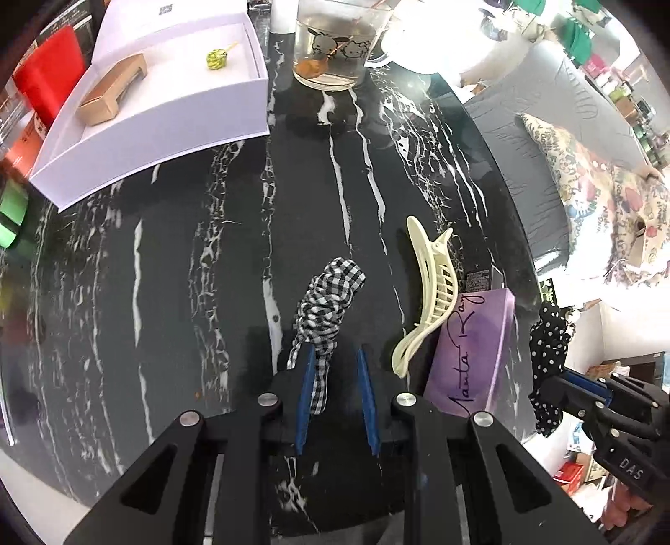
range the black marble table at (188, 273) to the open white box at (167, 126): 11.2 centimeters
range the purple box at (473, 352) to the spot at (474, 150): 23.8 centimeters
depth of the spot at (452, 411): 12.7 centimeters
the spot at (474, 150) to the purple box at (473, 352) depth separation: 10.5 centimeters
